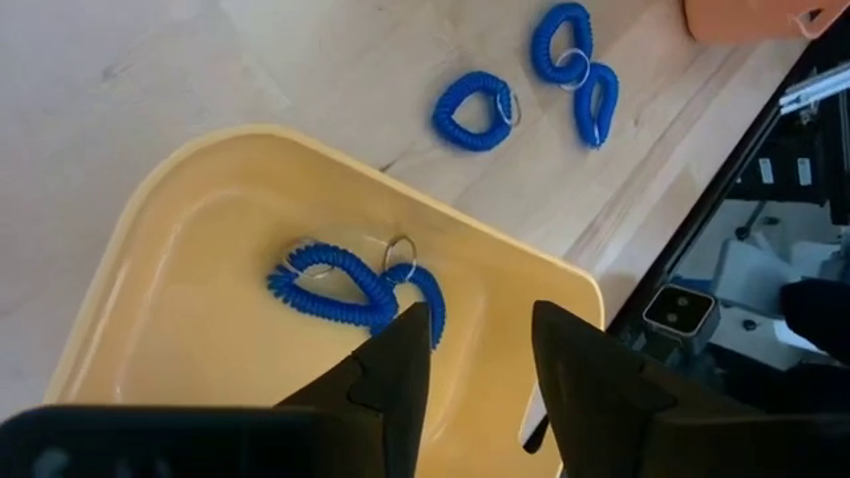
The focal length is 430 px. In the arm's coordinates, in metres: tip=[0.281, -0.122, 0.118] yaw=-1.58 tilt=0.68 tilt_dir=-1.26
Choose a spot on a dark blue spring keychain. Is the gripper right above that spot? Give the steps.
Dark blue spring keychain: at (373, 314)
Where the gripper would land: (299, 257)
Error right in the picture ≈ 0.036 m
Error up in the picture ≈ -0.033 m
Picture right, in the arm's axes = (cos(yaw), sin(yaw)) = (cos(-1.58), sin(-1.58)) = (-0.009, -1.000)
Picture up, in the arm's axes = (-sin(yaw), cos(yaw)) = (1.000, -0.009)
Move = error right × picture right + error up × picture up = 0.036 × (-0.009, -1.000) + (-0.033) × (1.000, -0.009) = (-0.033, -0.036) m
Goal = tip + move = (0.281, -0.122) + (-0.033, -0.036) = (0.248, -0.158) m
Distance to move = √((-0.033)² + (-0.036)²) = 0.049 m
Lined up (within 0.02 m)? 0.049 ≥ 0.02, so no
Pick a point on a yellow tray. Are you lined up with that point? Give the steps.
Yellow tray: at (187, 337)
Where the gripper would land: (299, 257)
Error right in the picture ≈ -0.048 m
Error up in the picture ≈ -0.031 m
Picture right, in the arm's axes = (cos(yaw), sin(yaw)) = (cos(-1.58), sin(-1.58)) = (-0.009, -1.000)
Picture up, in the arm's axes = (-sin(yaw), cos(yaw)) = (1.000, -0.009)
Move = error right × picture right + error up × picture up = -0.048 × (-0.009, -1.000) + (-0.031) × (1.000, -0.009) = (-0.031, 0.048) m
Goal = tip + move = (0.281, -0.122) + (-0.031, 0.048) = (0.250, -0.074) m
Distance to move = √((-0.031)² + 0.048²) = 0.057 m
Lined up (within 0.02 m)? 0.057 ≥ 0.02, so no
